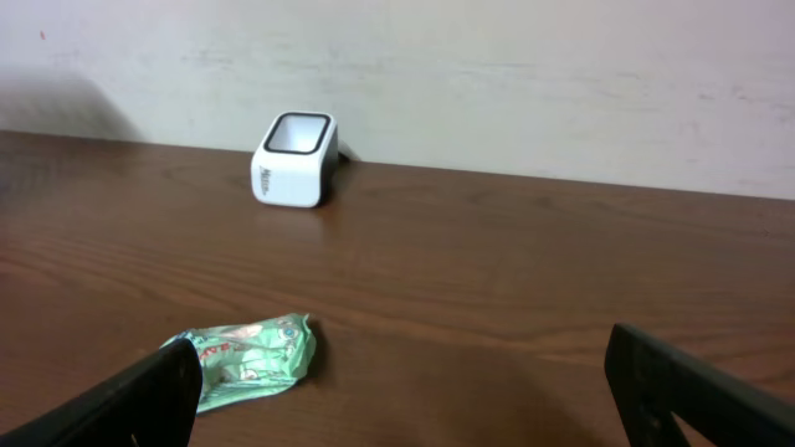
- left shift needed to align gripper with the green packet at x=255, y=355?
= Yep
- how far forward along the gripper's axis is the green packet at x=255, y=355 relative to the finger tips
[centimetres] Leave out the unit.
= 12.5
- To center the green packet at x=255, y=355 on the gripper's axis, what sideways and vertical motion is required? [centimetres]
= left by 8.9 and down by 11.3
